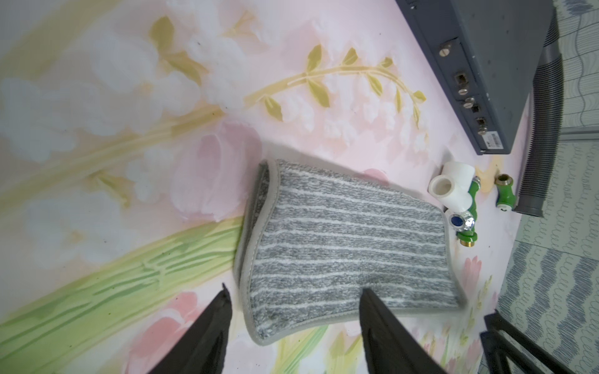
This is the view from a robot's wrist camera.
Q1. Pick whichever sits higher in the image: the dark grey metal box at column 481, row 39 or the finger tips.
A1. the dark grey metal box at column 481, row 39

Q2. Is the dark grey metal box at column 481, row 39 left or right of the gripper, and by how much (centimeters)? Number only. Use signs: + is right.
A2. 22.6

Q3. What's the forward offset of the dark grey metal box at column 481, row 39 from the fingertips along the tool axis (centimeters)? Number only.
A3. 23.8

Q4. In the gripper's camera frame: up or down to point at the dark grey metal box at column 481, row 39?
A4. up

